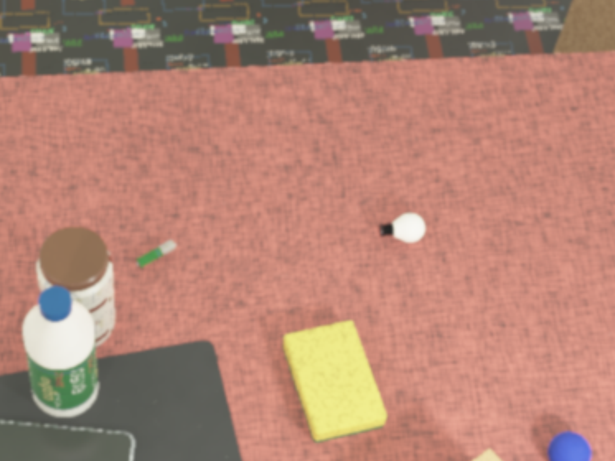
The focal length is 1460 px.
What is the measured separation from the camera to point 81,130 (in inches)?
62.35

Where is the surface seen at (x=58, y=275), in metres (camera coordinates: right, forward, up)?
(-0.229, 1.335, -0.042)

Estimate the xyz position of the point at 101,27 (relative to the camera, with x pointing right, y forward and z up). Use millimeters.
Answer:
(-378, 2673, 375)

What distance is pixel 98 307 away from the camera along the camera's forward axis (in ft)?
4.523

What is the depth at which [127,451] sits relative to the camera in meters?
1.381

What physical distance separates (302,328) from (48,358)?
0.951 ft

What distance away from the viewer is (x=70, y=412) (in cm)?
139.6

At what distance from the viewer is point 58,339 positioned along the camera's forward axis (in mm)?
1290

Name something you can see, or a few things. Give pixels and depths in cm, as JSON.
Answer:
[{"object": "jar", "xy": [81, 274], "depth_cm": 133.8}, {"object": "bulb", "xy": [404, 228], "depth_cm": 152.4}]

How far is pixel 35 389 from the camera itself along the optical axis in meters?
1.378

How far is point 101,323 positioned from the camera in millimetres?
1410

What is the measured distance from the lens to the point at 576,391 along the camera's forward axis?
4.826ft
